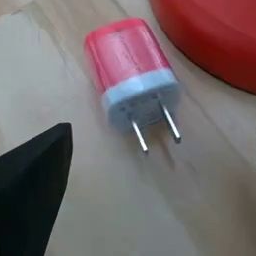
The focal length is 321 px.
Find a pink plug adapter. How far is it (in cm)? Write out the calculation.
Location: (131, 69)
Edge pixels: (102, 98), (173, 72)
Span in pixels = √((173 - 102)² + (98 - 72)²) = 76 px
Actual span ≈ 2.7 cm
Distance from the camera = focal length · actual span / span in pixels = 321 · 2.7 / 76 = 11.4 cm
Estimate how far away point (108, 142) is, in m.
0.135
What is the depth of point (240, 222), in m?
0.118
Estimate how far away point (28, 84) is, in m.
0.150
